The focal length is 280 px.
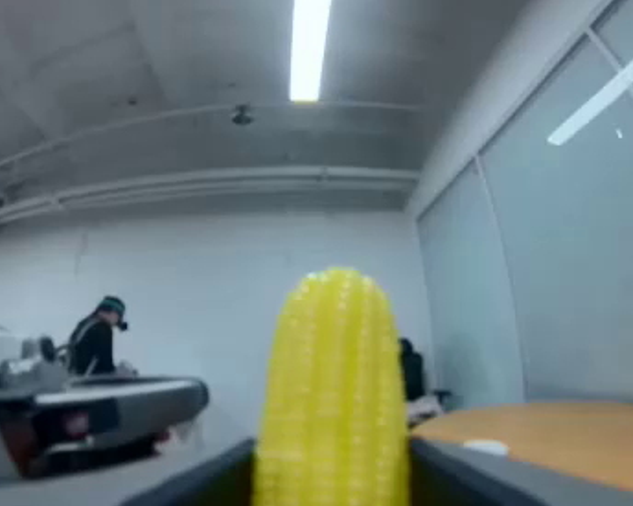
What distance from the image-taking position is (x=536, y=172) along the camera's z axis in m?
1.270

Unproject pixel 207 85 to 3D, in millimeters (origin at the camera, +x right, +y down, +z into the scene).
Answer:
(-1079, -1698, 2569)

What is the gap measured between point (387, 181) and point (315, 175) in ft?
2.347

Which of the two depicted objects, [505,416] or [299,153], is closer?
[505,416]

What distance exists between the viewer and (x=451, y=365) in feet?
6.749

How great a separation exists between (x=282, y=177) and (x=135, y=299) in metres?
1.900

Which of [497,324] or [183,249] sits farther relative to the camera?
[183,249]

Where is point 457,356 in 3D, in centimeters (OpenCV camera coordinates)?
(115.8, 81.2, 199.1)

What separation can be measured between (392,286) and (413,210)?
0.815m

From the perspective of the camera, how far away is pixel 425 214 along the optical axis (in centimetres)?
256.4

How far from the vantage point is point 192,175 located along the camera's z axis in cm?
241.9

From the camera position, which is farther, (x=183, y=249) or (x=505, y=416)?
(x=183, y=249)

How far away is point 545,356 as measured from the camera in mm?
1139

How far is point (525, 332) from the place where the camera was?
4.301 feet

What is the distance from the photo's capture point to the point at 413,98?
267.4cm

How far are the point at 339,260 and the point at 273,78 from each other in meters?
1.919

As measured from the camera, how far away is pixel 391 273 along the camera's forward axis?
2.730 metres
